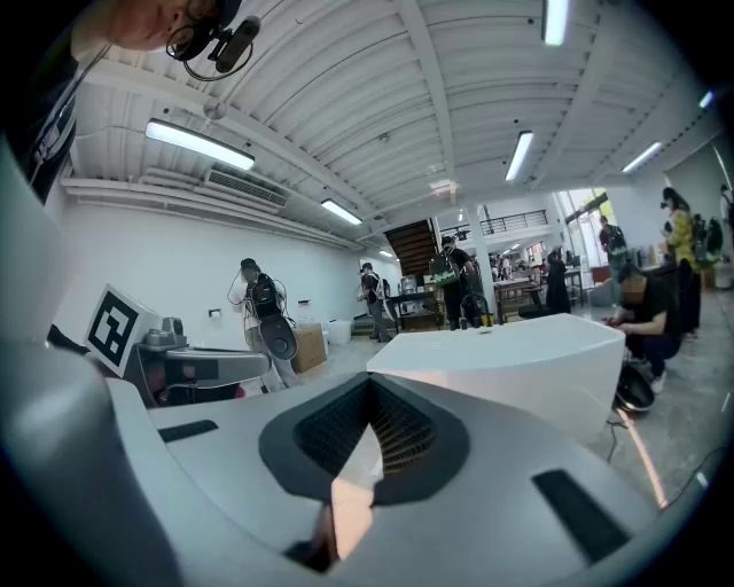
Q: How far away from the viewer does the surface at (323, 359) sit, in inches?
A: 108 inches
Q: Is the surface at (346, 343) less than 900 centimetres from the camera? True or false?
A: true
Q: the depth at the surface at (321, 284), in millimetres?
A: 4146 millimetres
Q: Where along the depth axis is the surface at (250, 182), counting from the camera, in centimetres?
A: 201 centimetres
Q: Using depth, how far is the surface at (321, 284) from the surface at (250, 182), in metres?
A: 2.65 metres
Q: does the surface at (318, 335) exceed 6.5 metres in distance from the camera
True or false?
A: false
